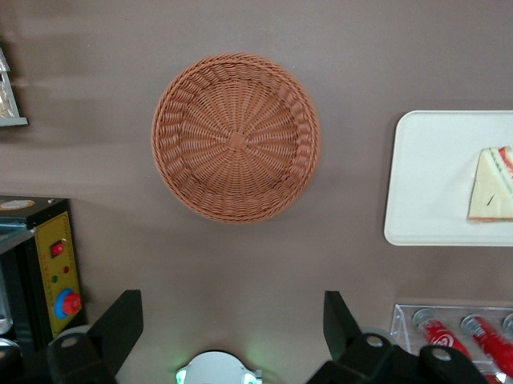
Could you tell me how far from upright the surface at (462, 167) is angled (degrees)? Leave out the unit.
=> 89
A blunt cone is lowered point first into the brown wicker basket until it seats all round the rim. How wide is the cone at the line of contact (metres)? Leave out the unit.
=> 0.273
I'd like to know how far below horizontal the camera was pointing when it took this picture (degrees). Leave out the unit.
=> 74
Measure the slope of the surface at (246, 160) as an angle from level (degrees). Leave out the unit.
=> 2
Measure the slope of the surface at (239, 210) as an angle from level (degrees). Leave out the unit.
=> 51
